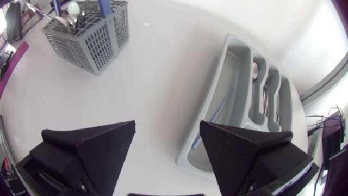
spatial distance the tray located at [217, 109] to the spoon located at [255, 68]: 19.7 cm
z offset the spoon located at [255, 68] from the tray located at [217, 109]: 5.1 cm
estimated depth of pixel [191, 19]: 41.5 cm
additional distance pixel [173, 100] beyond pixel [208, 173]: 8.9 cm
pixel [137, 154] depth value: 19.2 cm
nearer item, pixel [230, 27] vs pixel [73, 104]: pixel [73, 104]
d(pixel [73, 104], pixel [173, 100]): 22.3 cm
pixel [85, 32]–pixel [230, 27] distance: 53.3 cm
